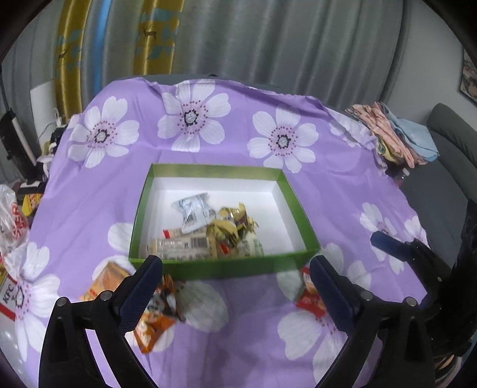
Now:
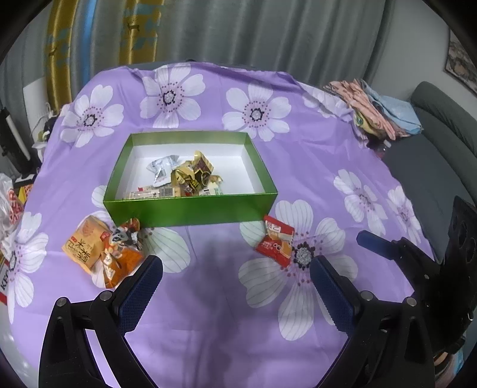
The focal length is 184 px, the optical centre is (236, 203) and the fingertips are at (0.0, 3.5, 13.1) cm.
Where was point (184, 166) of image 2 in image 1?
[224, 220]
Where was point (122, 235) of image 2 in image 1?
[157, 300]
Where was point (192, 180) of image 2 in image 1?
[235, 237]
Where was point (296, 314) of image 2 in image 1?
[328, 360]
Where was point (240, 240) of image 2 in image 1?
[278, 293]
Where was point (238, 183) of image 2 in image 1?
[272, 227]
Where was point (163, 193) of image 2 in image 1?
[196, 245]
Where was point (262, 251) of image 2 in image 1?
[301, 306]
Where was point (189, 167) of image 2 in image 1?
[230, 222]
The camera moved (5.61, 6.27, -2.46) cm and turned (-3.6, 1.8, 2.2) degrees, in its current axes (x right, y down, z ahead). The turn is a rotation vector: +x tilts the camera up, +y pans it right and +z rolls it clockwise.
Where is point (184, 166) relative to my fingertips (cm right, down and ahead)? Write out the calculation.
Same point in image 1: (224, 220)
Lens distortion: small
Corrected for the turn = (224, 220) rotated by (3.6, -1.8, -2.2) degrees = (219, 209)
Disparity in y = 209 - 166 = 43 px
Pixels from centre = 209 - 203 = 6 px
Depth = (focal length * move down - pixels from centre * move ahead) / disparity = (184 * 6.27 - 6 * (-2.46)) / 43 = (1153.68 - (-14.76)) / 43 = 1168.44 / 43 = 27.2 cm
Right of the camera ~ -8.0 cm
Down from the camera ~ -5.6 cm
From the fingertips = (right, down, depth) - fingertips = (-8.0, -5.6, 27.2) - (0.0, 3.5, 13.1) = (-8.0, -9.1, 14.1) cm
Between the fingers? no
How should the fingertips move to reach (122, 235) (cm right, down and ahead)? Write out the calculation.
Same point in image 1: (157, 300)
Lens distortion: too large to triangulate
Depth ~ 20.6 cm
Right of the camera ~ -15.0 cm
Down from the camera ~ 4.1 cm
From the fingertips = (right, down, depth) - fingertips = (-15.0, 4.1, 20.6) - (0.0, 3.5, 13.1) = (-15.0, 0.6, 7.5) cm
Between the fingers? no
